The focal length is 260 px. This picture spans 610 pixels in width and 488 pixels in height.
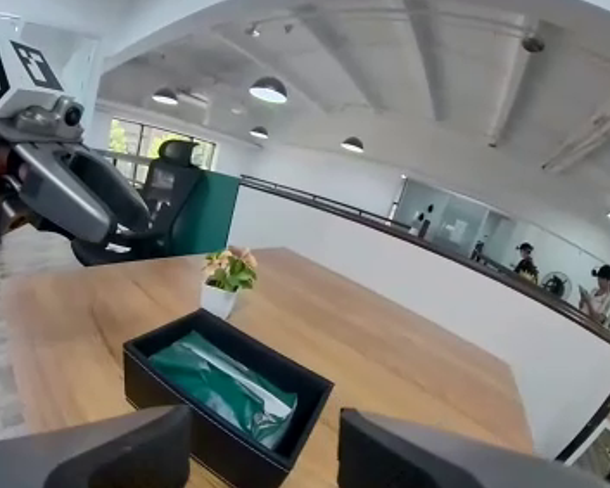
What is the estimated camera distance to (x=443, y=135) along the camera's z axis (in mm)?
5442

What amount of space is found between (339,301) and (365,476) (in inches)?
28.74

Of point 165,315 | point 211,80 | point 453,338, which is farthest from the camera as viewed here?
point 211,80

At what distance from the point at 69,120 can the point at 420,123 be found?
6.70 metres

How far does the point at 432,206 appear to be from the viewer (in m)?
5.72

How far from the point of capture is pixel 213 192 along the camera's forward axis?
4.870ft

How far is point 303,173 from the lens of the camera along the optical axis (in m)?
6.75

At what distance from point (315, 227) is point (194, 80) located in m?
6.12

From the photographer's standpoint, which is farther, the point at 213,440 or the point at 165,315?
the point at 165,315

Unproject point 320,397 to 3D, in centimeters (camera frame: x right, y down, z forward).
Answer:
(2.1, 16.8, 26.0)

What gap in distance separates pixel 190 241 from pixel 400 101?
544.3 cm

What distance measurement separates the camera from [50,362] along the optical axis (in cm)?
23.0

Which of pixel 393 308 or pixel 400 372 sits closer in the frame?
pixel 400 372

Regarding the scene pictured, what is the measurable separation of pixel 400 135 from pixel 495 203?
2.52m

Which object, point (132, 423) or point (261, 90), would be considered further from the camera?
point (261, 90)

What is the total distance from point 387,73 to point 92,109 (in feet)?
15.66

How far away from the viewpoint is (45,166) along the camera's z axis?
12.9 cm

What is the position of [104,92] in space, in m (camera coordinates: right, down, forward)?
(-3.843, -3.187, 4.050)

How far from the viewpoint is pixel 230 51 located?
4.34 metres

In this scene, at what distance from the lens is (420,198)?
5.83m

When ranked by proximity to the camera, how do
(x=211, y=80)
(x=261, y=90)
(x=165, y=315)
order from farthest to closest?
1. (x=211, y=80)
2. (x=261, y=90)
3. (x=165, y=315)

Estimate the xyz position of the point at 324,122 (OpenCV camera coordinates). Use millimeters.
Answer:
(517, -3099, 6501)

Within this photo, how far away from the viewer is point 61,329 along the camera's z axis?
0.953ft
